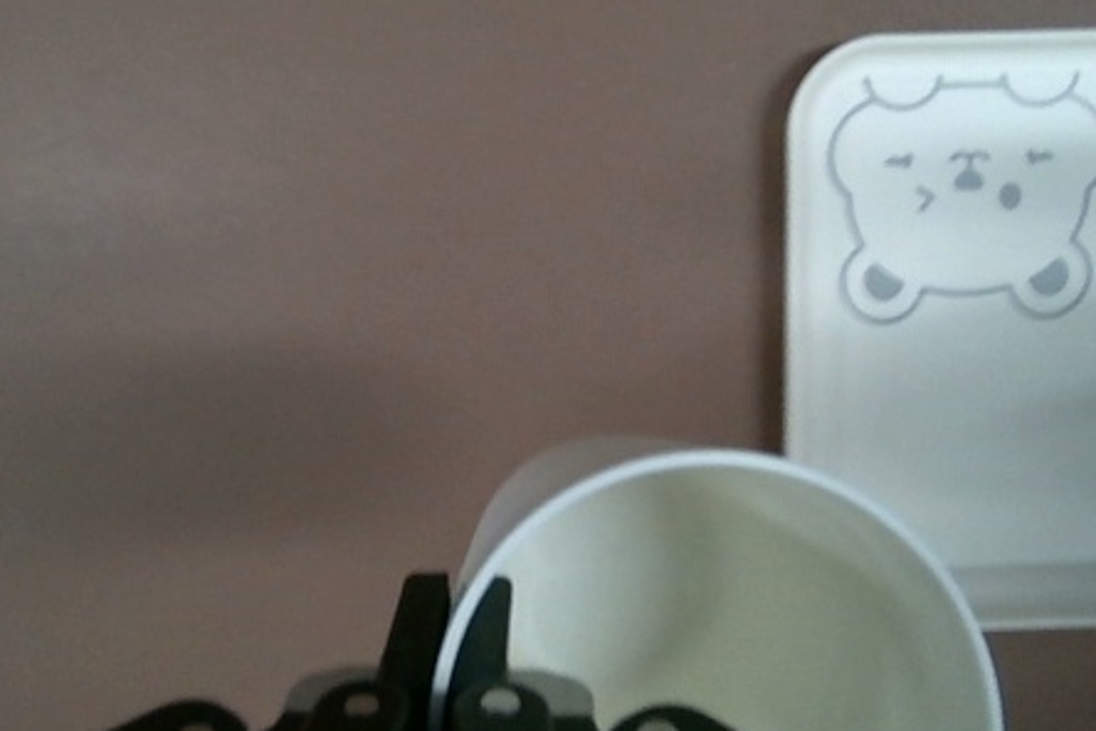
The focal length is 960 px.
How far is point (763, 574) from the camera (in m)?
0.203
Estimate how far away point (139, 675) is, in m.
0.375
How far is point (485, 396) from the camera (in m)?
0.361
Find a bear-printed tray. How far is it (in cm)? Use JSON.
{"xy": [1040, 223], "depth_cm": 35.0}
